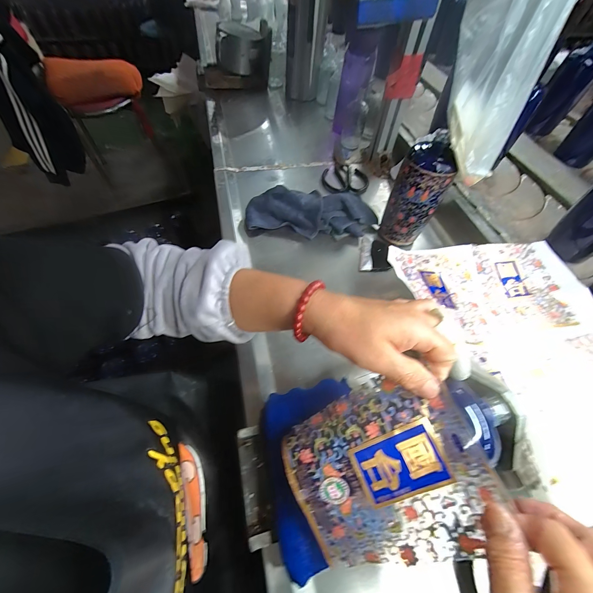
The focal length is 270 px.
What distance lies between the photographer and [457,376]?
24.5cm

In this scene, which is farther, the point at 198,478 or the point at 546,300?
the point at 546,300

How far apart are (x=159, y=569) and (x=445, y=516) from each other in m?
0.19

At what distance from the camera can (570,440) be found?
0.30m

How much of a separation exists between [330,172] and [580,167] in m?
0.61

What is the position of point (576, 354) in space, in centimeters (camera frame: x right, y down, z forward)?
(37.6, 7.9, 36.4)

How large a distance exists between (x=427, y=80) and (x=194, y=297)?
41.05 inches

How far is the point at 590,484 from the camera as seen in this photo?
0.911 ft

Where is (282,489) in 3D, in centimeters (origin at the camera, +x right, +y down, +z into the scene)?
(-1.4, 19.5, 27.3)

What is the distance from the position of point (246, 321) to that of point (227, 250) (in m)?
0.07

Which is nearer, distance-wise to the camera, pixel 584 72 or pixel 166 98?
pixel 584 72

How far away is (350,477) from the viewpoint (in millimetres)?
213

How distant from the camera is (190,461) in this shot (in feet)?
1.08

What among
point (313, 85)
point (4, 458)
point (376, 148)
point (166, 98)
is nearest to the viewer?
point (4, 458)

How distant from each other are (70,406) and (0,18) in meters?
1.67

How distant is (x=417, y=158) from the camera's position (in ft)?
1.38

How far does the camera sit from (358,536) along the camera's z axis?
0.698 feet

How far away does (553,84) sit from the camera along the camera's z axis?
67.4 cm

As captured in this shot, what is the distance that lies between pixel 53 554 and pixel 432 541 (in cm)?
23.2

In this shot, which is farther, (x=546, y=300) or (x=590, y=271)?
(x=590, y=271)

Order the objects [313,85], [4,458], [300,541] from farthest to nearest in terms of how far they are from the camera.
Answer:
1. [313,85]
2. [300,541]
3. [4,458]

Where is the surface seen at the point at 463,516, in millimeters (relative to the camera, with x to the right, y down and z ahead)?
(119, 158, 194)

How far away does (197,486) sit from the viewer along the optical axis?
323mm
